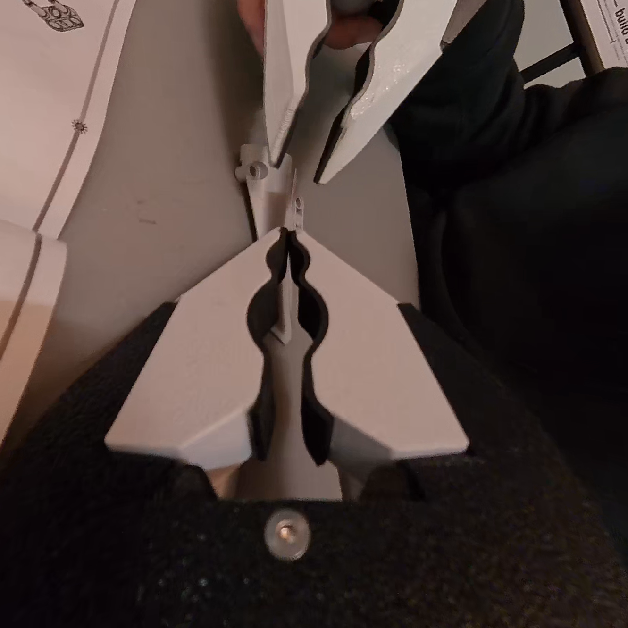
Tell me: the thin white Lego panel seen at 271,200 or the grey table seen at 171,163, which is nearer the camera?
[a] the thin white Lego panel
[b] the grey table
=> b
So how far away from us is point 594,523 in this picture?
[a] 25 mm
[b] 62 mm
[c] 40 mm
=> b
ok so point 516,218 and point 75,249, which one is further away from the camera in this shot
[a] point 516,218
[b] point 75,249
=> a
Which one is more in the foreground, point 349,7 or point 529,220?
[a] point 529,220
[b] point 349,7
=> b
